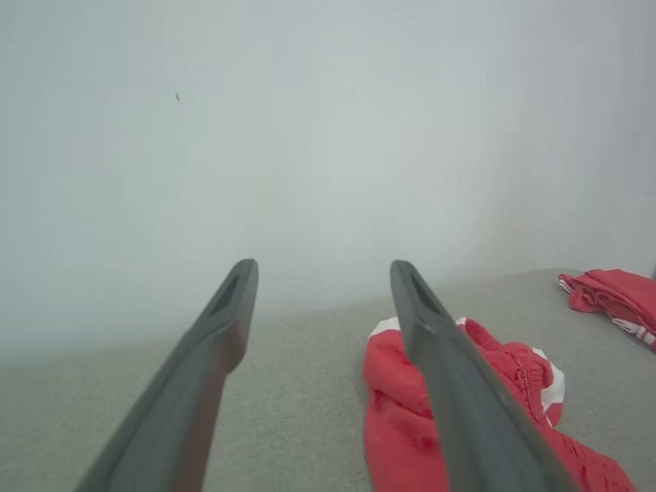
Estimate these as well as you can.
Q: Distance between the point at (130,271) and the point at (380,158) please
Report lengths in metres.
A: distance from the point at (130,271) to the point at (380,158) is roughly 0.420 metres
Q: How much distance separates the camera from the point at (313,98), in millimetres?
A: The point at (313,98) has a depth from the camera of 477 millimetres.
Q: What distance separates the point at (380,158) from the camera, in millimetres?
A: Looking through the camera, the point at (380,158) is about 556 millimetres away.
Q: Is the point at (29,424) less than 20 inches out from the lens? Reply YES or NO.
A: YES
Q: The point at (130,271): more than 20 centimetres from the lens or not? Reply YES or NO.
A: YES
